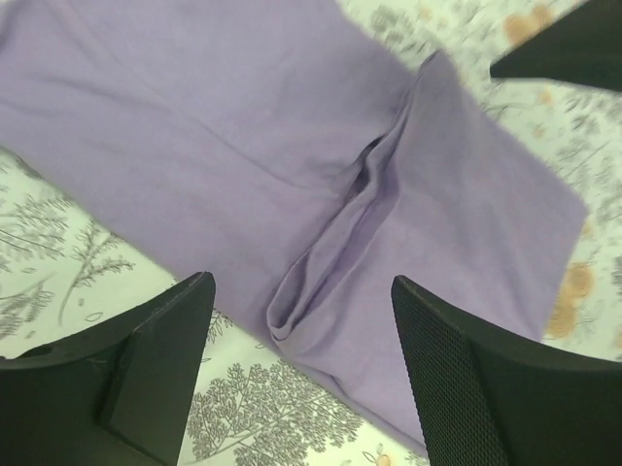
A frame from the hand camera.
Question: Would the gripper still be short of the fabric at 210,126 after advancing 3 inches in the direction it points?
Answer: Yes.

Question: What's the left-right separation from the fingertips to the fabric at 210,126? Reply in plain English.
Answer: Maybe 2.5 inches to the left.

